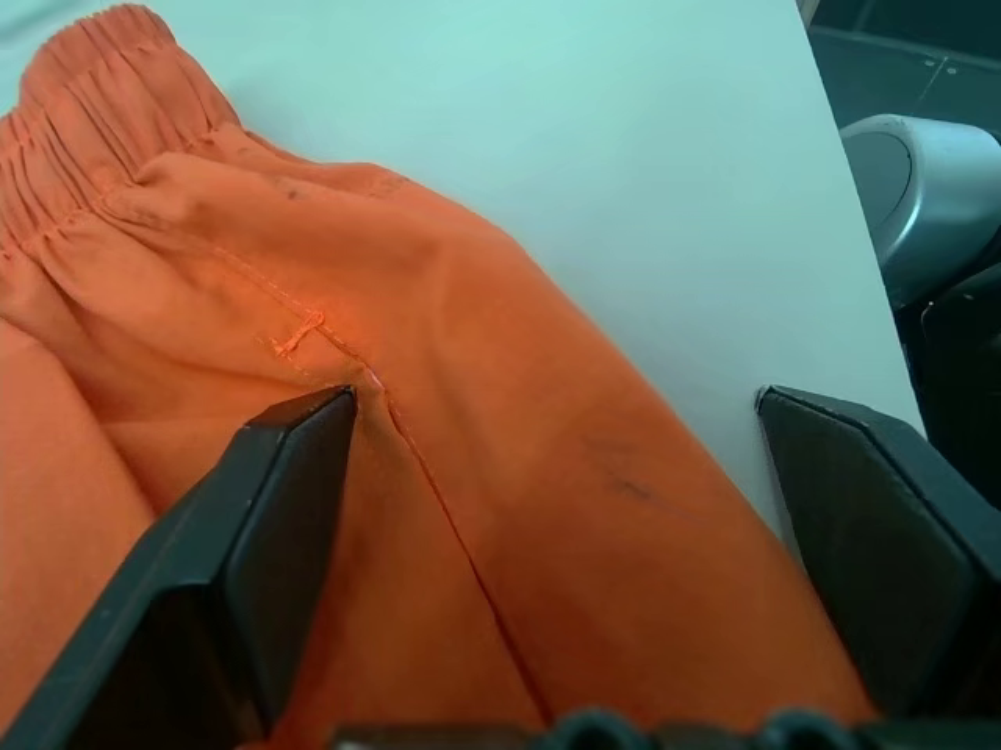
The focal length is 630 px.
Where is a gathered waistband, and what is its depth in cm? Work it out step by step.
Position in the image: (116, 97)
Opposite edges: (42, 47), (120, 184)
Size in the image = √((120 − 42)² + (184 − 47)²) = 158 px
Actual size ≈ 3.1 cm
Distance from the camera = focal length × actual size / size in the image = 630 × 3.1 / 158 = 12.4 cm
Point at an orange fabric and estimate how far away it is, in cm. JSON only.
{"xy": [548, 555], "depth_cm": 8.1}
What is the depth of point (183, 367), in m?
0.105
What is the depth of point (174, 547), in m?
0.061
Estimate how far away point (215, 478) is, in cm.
6.9
